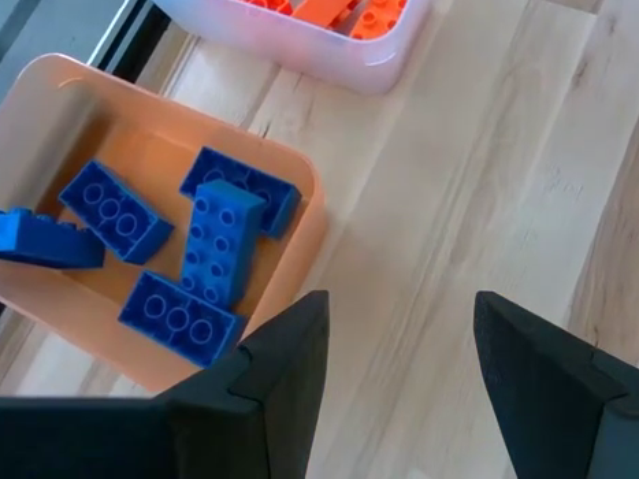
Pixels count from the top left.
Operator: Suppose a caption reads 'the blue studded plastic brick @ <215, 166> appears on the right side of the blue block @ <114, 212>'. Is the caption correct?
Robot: yes
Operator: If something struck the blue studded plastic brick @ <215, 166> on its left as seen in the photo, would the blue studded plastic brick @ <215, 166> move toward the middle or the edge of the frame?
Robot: the middle
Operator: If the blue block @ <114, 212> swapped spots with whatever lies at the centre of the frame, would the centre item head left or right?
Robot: left
